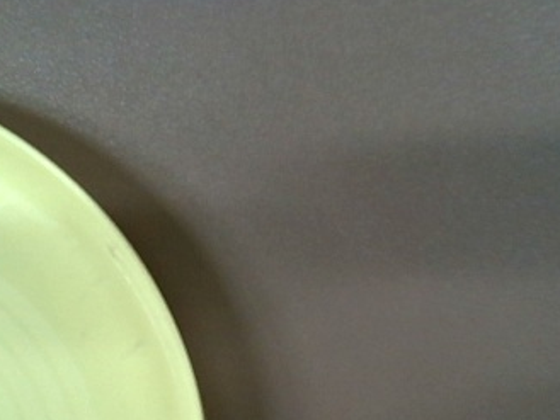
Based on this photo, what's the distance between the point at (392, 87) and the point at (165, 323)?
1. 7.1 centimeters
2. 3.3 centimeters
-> 1
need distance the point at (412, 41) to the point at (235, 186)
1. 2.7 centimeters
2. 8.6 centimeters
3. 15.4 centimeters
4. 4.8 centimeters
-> 4
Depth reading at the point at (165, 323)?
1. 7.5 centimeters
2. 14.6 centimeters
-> 2
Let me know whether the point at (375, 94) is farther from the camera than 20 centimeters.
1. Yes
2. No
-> 2
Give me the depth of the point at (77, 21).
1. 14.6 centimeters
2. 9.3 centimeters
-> 1
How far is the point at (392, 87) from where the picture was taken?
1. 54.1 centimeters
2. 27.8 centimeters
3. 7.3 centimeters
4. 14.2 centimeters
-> 4
